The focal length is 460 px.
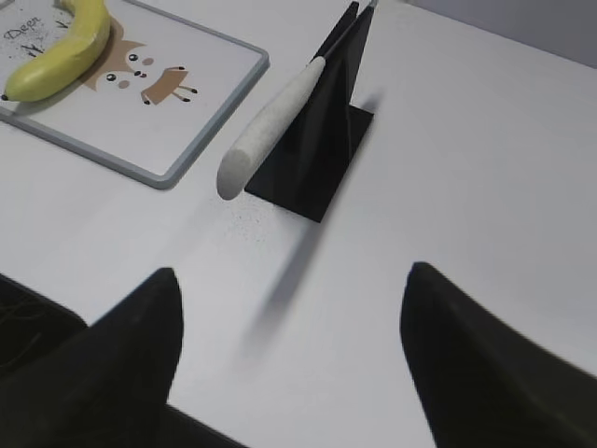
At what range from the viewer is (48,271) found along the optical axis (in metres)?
0.36

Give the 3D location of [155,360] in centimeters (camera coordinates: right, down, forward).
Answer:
(-3.1, 3.3, 9.8)

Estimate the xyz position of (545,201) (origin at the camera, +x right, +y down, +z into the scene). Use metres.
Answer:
(0.241, -0.006, 0.455)

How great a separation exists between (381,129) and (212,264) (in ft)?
0.77

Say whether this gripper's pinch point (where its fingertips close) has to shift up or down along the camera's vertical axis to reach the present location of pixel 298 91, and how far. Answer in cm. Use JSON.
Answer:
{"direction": "up", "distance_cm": 9.9}

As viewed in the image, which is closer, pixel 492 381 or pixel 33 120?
pixel 492 381

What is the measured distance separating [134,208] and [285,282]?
147 mm

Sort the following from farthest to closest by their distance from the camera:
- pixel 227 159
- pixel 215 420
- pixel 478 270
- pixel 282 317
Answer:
pixel 478 270 → pixel 282 317 → pixel 215 420 → pixel 227 159

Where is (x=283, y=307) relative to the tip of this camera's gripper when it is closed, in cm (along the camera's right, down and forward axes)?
(-1.2, 5.4, 24.1)

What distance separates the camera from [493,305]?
0.38 metres

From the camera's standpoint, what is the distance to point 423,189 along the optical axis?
0.45m

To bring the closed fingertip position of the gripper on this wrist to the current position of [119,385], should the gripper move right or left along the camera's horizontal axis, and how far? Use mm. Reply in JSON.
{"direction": "left", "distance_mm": 30}

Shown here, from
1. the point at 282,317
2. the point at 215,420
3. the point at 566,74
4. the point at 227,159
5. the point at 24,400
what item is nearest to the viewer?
the point at 24,400

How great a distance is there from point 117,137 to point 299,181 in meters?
0.18

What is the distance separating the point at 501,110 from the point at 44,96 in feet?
1.58

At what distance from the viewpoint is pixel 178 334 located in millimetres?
113

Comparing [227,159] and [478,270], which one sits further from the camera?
[478,270]

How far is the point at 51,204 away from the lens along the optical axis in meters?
0.39

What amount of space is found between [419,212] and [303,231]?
4.45 inches

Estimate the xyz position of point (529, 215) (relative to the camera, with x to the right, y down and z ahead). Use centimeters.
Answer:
(22.0, 0.8, 44.3)

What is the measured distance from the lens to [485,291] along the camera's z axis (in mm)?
390

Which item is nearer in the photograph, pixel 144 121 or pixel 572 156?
pixel 144 121

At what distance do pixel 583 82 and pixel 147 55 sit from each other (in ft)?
1.72

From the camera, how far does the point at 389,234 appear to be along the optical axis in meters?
0.41

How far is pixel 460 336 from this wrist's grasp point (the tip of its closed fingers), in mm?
46

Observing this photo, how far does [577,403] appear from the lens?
0.06 meters

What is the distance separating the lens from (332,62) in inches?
13.54
